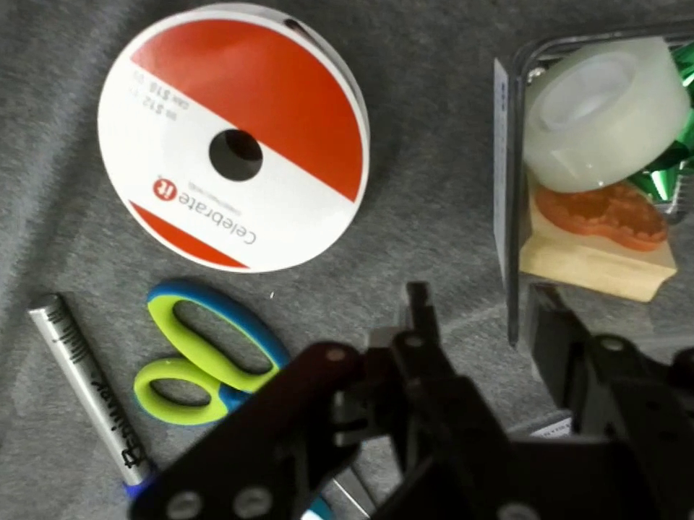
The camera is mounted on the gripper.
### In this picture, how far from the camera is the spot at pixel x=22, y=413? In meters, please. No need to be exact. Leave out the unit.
0.31

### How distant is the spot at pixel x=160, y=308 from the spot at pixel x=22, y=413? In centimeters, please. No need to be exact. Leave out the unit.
12

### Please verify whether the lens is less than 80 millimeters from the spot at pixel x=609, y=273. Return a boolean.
false

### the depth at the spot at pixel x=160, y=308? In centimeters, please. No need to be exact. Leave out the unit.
26

